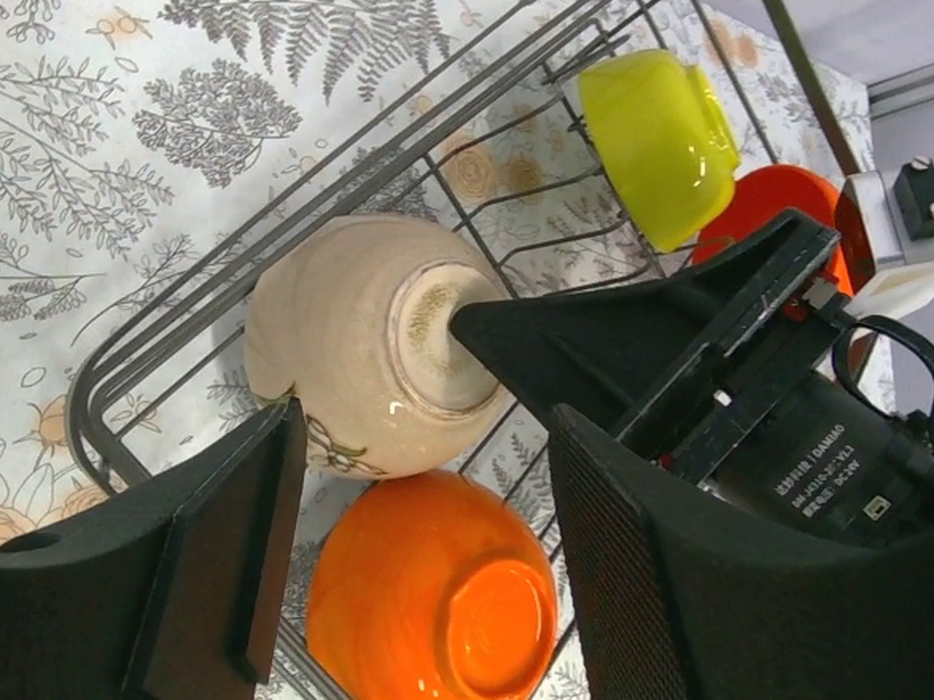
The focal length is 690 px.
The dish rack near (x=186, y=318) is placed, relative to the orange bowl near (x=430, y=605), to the left in this shot.
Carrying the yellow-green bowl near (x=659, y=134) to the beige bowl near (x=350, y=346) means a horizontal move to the left in the frame.
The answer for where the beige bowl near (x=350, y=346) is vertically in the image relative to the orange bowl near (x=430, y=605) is up.
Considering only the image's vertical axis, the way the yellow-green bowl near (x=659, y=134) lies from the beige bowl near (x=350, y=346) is up.
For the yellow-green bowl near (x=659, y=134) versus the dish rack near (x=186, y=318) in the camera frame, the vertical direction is up.
